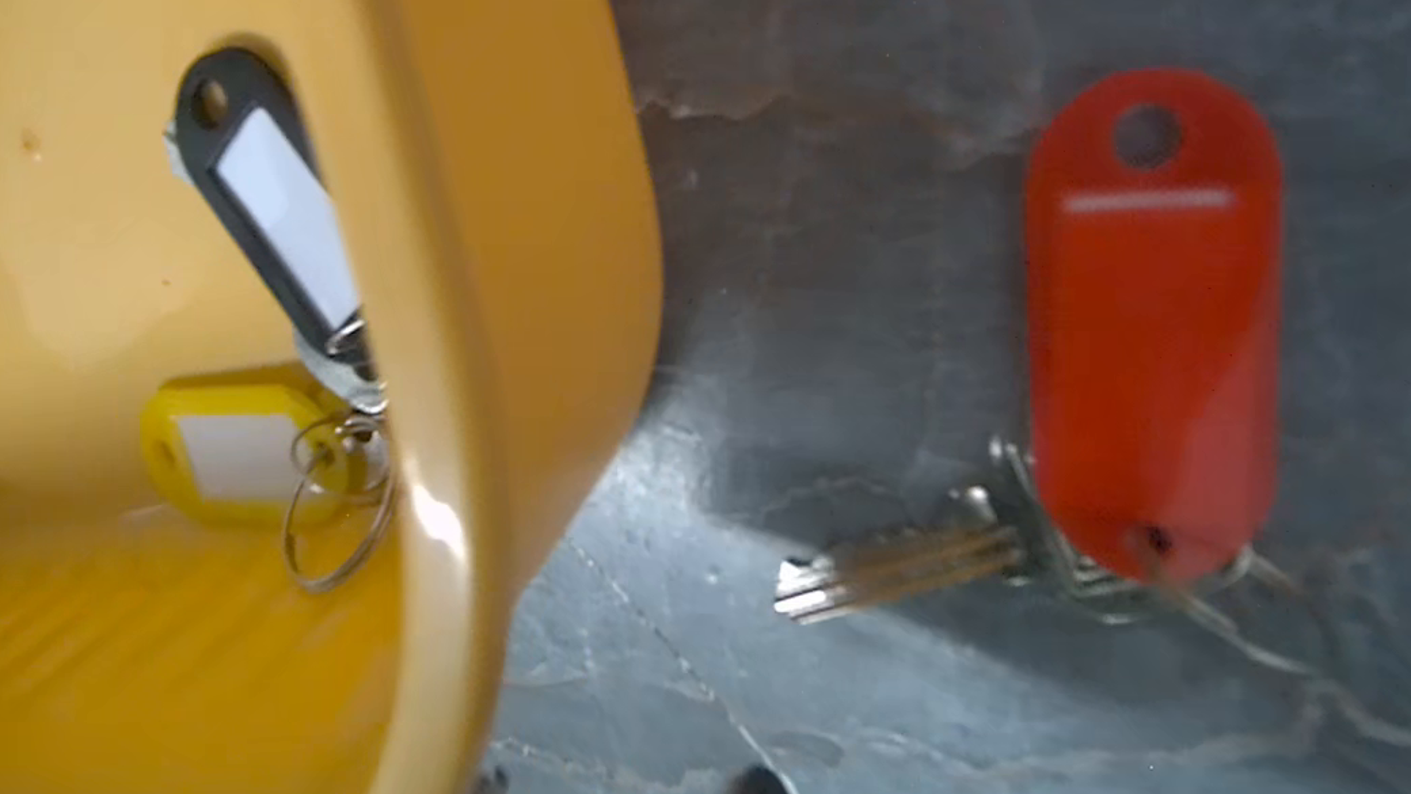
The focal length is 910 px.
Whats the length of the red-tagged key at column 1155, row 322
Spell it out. fifty millimetres
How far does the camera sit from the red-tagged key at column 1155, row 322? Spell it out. ninety-three millimetres
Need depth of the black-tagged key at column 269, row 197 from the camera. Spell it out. one hundred twenty-five millimetres
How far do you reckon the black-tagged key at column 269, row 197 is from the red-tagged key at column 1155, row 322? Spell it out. one hundred eight millimetres
